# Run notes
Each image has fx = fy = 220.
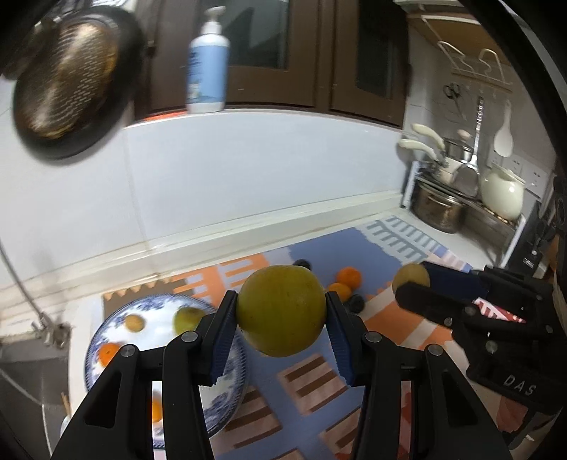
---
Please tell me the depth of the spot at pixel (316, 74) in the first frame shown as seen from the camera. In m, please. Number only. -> 0.368
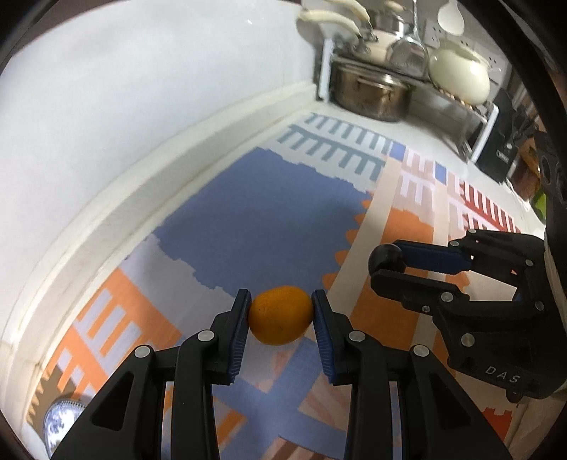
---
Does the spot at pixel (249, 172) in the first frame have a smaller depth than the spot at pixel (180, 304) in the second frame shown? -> No
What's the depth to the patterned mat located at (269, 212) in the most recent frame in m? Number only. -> 0.224
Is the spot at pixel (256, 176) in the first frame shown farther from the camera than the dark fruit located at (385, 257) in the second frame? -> Yes
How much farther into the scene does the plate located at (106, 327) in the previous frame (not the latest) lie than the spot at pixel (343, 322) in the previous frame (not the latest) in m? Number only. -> 0.125
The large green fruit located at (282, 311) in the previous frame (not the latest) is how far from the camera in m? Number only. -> 0.096
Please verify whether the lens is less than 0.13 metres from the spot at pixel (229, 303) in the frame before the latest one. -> Yes
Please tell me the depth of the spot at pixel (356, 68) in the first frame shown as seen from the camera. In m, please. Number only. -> 0.393
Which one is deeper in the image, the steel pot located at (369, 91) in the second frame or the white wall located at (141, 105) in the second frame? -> steel pot
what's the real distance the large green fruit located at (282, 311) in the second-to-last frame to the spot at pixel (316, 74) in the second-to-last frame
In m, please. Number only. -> 0.485
